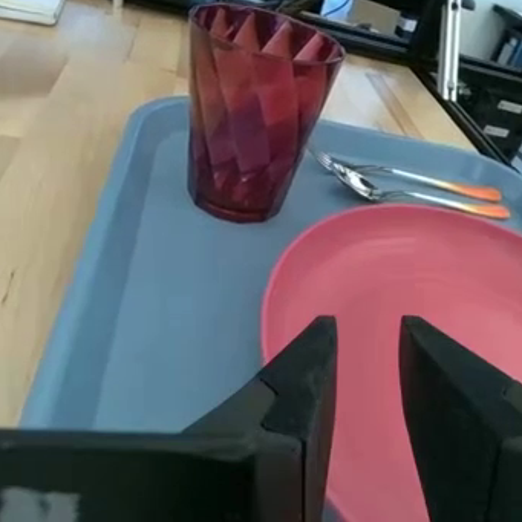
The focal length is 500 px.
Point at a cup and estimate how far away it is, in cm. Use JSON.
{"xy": [265, 61], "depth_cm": 26.0}
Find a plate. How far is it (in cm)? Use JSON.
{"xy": [392, 261], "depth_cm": 33.3}
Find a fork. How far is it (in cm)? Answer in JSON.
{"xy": [487, 193], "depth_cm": 45.7}
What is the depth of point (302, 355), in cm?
8.4
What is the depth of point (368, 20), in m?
1.135
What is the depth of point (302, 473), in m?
0.058
